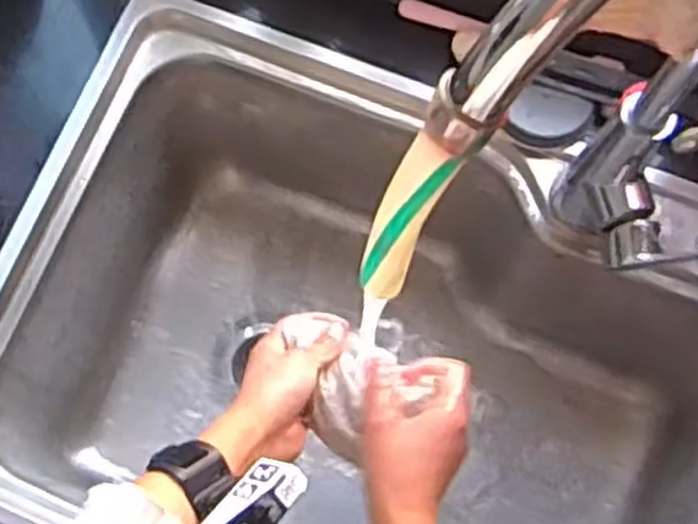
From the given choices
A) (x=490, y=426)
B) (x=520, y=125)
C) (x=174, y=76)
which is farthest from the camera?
(x=490, y=426)

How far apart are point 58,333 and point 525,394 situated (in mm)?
453

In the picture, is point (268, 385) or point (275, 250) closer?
point (268, 385)

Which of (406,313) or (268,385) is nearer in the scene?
(268,385)

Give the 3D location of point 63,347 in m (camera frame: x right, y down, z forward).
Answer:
(-0.258, 0.078, 0.746)

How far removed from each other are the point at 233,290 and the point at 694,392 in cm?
45.0

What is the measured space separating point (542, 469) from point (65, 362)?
0.469 meters

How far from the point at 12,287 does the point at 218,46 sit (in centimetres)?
26.5

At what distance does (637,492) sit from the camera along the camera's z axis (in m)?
0.782

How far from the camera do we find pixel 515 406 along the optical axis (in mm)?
847

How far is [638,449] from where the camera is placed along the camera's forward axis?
31.29 inches

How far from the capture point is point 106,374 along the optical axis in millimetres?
828

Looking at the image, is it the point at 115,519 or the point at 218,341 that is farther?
the point at 218,341

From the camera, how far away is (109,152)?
71.2 cm

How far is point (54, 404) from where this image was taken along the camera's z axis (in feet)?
2.517

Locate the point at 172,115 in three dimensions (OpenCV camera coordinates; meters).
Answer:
(-0.159, -0.128, 0.774)

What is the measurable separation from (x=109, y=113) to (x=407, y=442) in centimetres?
38.2

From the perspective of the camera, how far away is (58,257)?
2.261 feet

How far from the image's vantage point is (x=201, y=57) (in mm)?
733

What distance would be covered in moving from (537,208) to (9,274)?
418 millimetres

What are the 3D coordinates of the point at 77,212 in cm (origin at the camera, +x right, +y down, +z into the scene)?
(-22.3, -3.9, 69.6)

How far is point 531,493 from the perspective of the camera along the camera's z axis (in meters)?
0.800

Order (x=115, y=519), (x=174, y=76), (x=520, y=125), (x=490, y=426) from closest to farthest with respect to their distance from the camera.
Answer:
(x=115, y=519) < (x=520, y=125) < (x=174, y=76) < (x=490, y=426)
